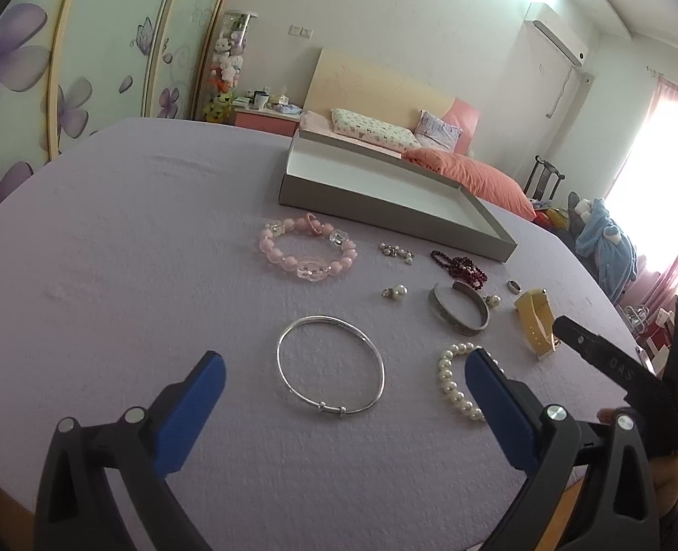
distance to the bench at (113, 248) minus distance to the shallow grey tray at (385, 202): -12cm
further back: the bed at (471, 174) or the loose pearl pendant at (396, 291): the bed
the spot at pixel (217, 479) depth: 10cm
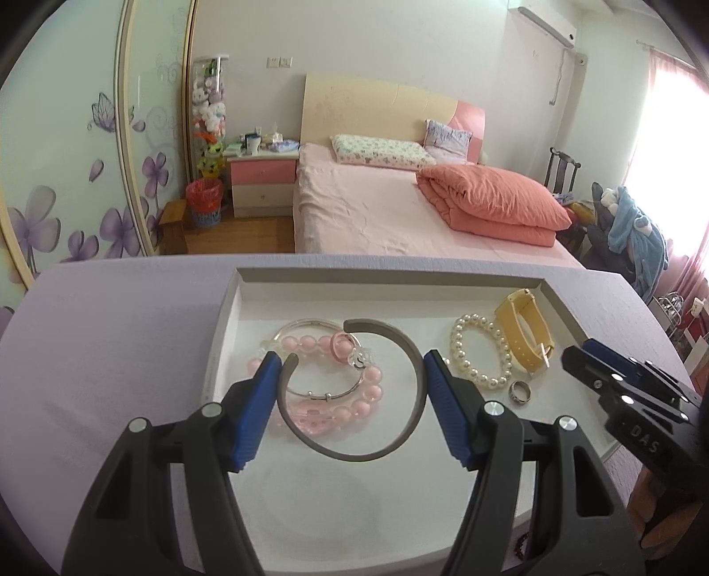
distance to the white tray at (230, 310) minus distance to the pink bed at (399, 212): -92cm
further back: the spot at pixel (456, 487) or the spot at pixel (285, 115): the spot at pixel (285, 115)
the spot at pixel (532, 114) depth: 182cm
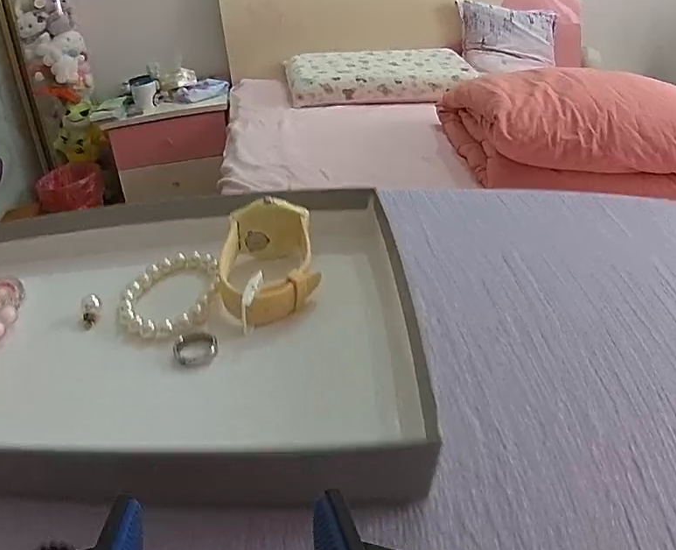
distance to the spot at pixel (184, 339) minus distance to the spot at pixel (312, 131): -125cm
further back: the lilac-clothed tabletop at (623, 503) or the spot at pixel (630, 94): the spot at pixel (630, 94)
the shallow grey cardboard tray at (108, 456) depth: 16cm
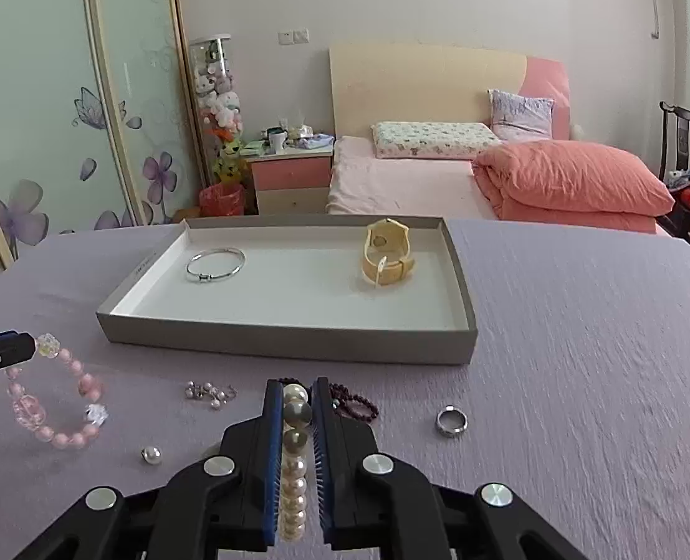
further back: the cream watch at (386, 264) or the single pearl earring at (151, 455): the cream watch
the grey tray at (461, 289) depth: 33cm
